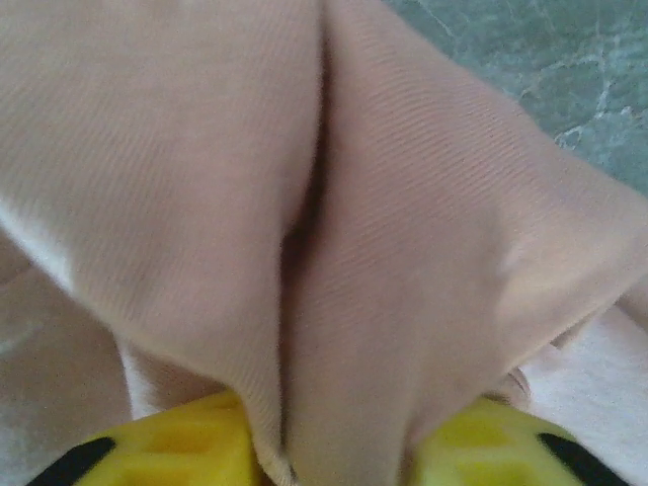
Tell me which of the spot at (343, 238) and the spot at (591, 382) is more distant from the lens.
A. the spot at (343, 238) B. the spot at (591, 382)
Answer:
B
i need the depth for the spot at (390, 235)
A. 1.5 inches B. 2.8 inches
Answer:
B
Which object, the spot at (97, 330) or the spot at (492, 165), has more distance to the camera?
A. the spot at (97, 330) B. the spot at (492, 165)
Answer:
A
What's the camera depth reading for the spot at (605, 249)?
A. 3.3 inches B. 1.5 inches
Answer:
A
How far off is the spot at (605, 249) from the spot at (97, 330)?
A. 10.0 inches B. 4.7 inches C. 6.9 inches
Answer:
B
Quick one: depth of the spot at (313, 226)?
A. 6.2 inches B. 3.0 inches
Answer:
B
